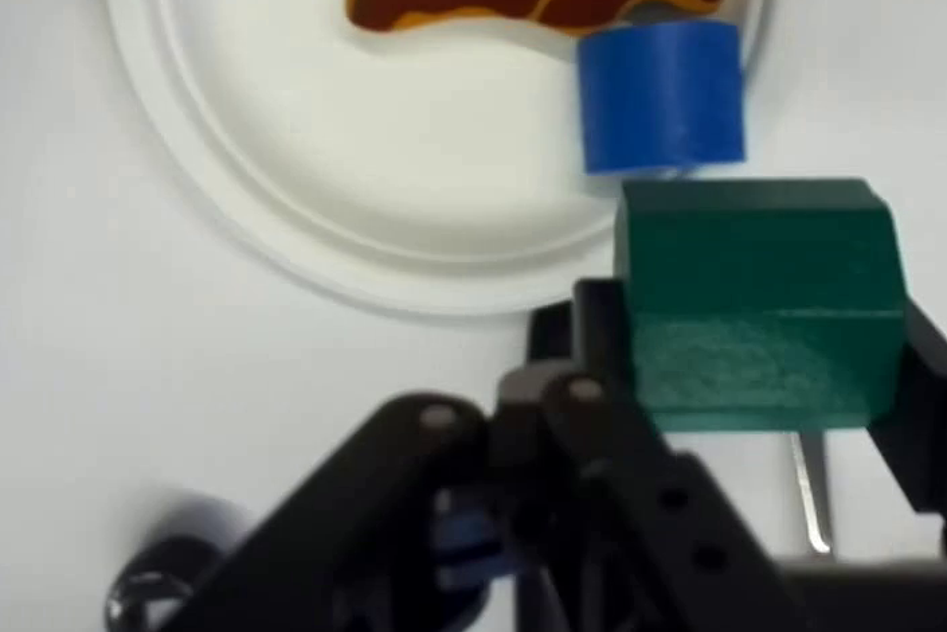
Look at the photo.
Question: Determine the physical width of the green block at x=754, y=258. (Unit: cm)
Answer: 4.0 cm

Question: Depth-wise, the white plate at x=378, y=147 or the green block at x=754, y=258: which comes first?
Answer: The green block

